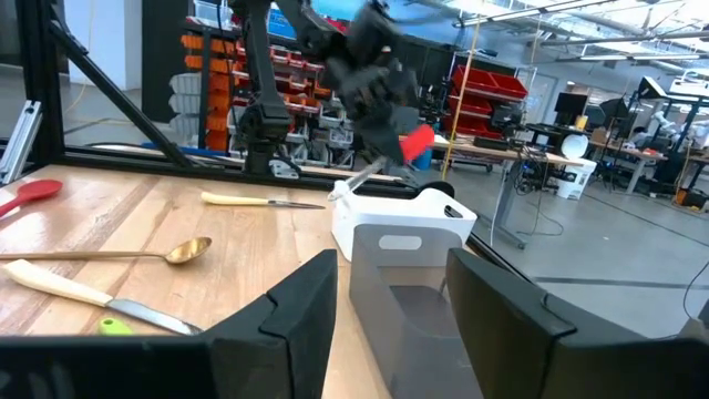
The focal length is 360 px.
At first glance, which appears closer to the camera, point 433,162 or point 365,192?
point 365,192

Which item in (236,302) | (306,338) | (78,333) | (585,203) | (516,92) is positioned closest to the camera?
(306,338)

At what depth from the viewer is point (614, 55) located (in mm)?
4881

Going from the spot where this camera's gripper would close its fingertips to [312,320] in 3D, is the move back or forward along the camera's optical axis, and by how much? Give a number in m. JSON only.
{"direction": "back", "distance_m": 0.036}

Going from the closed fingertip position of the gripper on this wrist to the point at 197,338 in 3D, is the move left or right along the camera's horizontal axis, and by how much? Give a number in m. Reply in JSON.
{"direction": "left", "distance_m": 0.026}

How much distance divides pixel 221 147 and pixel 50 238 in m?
2.369

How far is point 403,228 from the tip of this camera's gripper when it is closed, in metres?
0.326

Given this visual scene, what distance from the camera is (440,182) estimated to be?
811 mm

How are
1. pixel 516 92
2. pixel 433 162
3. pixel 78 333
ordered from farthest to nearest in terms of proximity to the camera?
1. pixel 433 162
2. pixel 516 92
3. pixel 78 333

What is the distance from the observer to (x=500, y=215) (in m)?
3.015

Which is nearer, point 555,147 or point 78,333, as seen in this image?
point 78,333

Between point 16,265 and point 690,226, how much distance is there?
6212 mm

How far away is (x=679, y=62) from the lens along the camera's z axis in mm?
4893

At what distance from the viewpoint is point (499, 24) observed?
15.973 ft

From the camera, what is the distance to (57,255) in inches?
14.90

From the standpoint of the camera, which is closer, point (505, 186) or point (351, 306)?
point (351, 306)

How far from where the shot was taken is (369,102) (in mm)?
471

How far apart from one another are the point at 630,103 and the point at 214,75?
17.930 ft

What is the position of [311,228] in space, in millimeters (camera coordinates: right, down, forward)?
(-70, 43, 565)

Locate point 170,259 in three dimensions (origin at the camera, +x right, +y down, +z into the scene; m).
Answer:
(-0.211, 0.066, 0.404)

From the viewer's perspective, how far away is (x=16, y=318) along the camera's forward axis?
0.294 meters

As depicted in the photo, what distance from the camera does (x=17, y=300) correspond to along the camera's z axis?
0.312 metres

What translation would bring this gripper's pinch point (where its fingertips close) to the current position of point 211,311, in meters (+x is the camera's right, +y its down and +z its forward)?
(-0.151, 0.088, 0.235)

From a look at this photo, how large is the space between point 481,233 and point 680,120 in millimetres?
4264

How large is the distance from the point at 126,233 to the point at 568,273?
2836mm

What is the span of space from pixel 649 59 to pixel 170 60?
611.8 cm

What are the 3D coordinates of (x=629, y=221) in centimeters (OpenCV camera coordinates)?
(326.3, 23.2, 424.3)
